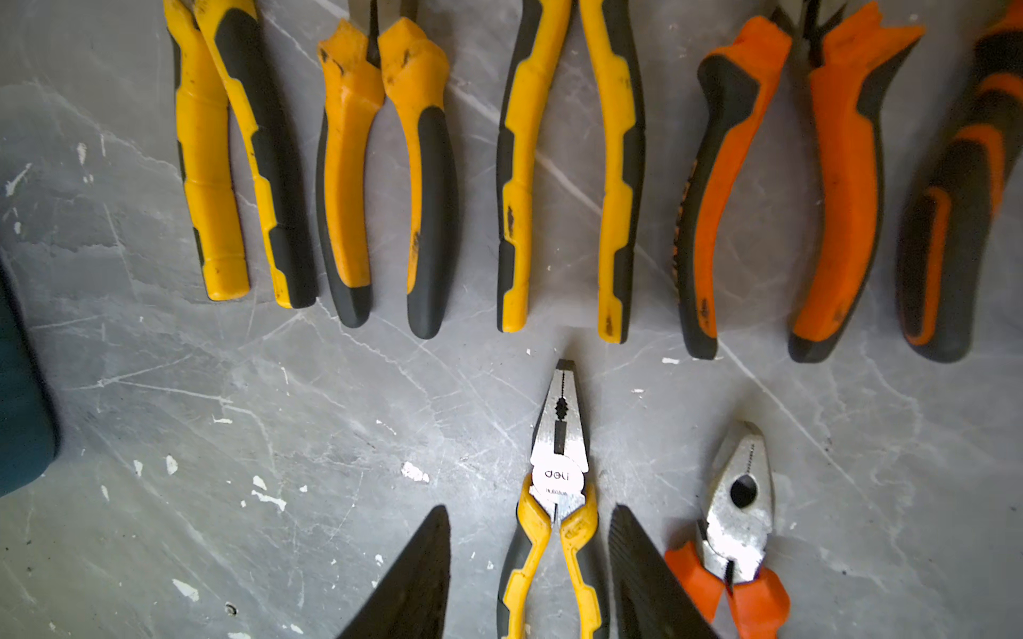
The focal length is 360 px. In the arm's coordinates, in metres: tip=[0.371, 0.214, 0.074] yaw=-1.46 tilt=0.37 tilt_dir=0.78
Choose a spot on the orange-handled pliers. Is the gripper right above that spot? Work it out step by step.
Orange-handled pliers: at (715, 564)
Where the gripper would land: (553, 432)
Offset right in the picture ≈ 0.064 m
Offset up in the picture ≈ -0.042 m
Picture right, in the arm's axes = (cos(yaw), sin(yaw)) = (cos(-1.46), sin(-1.46)) = (0.111, -0.994)
Picture up, in the arm's axes = (-sin(yaw), cos(yaw)) = (0.994, 0.111)
Move = offset right * picture right + offset up * picture up = 0.064 * (0.111, -0.994) + (-0.042) * (0.994, 0.111) = (-0.035, -0.068) m
Goal = tip + move = (0.371, 0.214) + (-0.035, -0.068) = (0.336, 0.146) m
Distance to move = sqrt((-0.035)^2 + (-0.068)^2) = 0.076 m
Lined up (within 0.02 m)? 0.076 >= 0.02, so no
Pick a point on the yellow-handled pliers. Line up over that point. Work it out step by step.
Yellow-handled pliers: at (221, 67)
Where the gripper would land: (553, 432)
Offset right in the picture ≈ -0.134 m
Offset up in the picture ≈ 0.133 m
Picture right, in the arm's axes = (cos(yaw), sin(yaw)) = (cos(-1.46), sin(-1.46)) = (0.111, -0.994)
Picture up, in the arm's axes = (-sin(yaw), cos(yaw)) = (0.994, 0.111)
Move = offset right * picture right + offset up * picture up = -0.134 * (0.111, -0.994) + 0.133 * (0.994, 0.111) = (0.117, 0.148) m
Goal = tip + move = (0.371, 0.214) + (0.117, 0.148) = (0.488, 0.362) m
Distance to move = sqrt(0.117^2 + 0.148^2) = 0.189 m
Lined up to begin with (within 0.02 m)? 0.189 >= 0.02, so no
